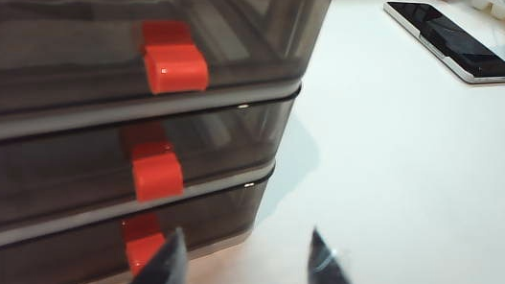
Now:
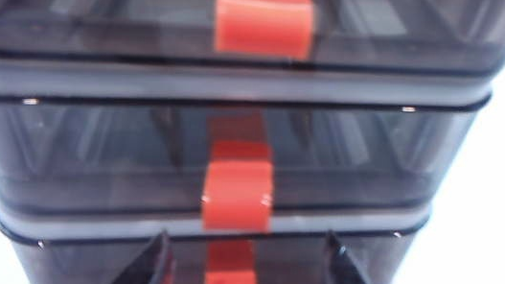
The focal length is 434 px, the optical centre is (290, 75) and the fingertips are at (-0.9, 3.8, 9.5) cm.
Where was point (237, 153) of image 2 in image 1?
[151, 151]
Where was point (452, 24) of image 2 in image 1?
[275, 47]
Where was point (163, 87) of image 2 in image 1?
[105, 116]
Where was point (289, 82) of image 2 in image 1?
[184, 99]
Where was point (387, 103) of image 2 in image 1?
[242, 102]
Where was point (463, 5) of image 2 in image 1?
[280, 34]
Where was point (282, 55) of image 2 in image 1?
[193, 88]
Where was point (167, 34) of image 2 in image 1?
[104, 83]
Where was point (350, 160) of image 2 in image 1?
[214, 144]
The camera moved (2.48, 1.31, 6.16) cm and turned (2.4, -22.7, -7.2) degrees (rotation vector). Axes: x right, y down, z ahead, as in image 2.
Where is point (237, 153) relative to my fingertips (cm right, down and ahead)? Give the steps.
In image 1: (151, 151)
Lens distortion: small
Corrected for the turn = (151, 151) rotated by (-2.4, 22.7, 7.2) degrees = (318, 159)
Disparity in x = 318 - 237 = 81 px
Pixels from centre = 318 - 290 = 28 px
Depth = (focal length * move right - pixels from centre * move ahead) / disparity = (434 * 2.48 - 28 * 6.16) / 81 = (1076.32 - 172.48) / 81 = 903.84 / 81 = 11.2 cm
Right of the camera = (x - centre x) * depth / focal length = (237 - 290) * 11.2 / 434 = -1.4 cm
Down from the camera = (y - centre y) * depth / focal length = (153 - 75) * 11.2 / 434 = 2.0 cm
From the fingertips = (right, down, depth) - fingertips = (-1.4, 2.0, 11.2) - (-0.9, 3.8, 9.5) = (-0.5, -1.8, 1.7) cm
Is that point where the fingertips would close? no
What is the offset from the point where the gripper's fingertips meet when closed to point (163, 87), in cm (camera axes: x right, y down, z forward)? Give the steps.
In image 1: (105, 116)
Lens distortion: small
Corrected for the turn = (105, 116) rotated by (-2.4, 22.7, 7.2) degrees = (282, 119)
Disparity in x = 282 - 163 = 119 px
Pixels from centre = 282 - 290 = -8 px
Depth = (focal length * move right - pixels from centre * move ahead) / disparity = (434 * 2.48 - (-8) * 6.16) / 119 = (1076.32 - (-49.28)) / 119 = 1125.6 / 119 = 9.5 cm
Right of the camera = (x - centre x) * depth / focal length = (163 - 290) * 9.5 / 434 = -2.8 cm
Down from the camera = (y - centre y) * depth / focal length = (87 - 75) * 9.5 / 434 = 0.3 cm
From the fingertips = (right, down, depth) - fingertips = (-2.8, 0.3, 9.5) - (-0.9, 3.8, 9.5) = (-1.9, -3.5, 0.0) cm
Is that point where the fingertips would close? no
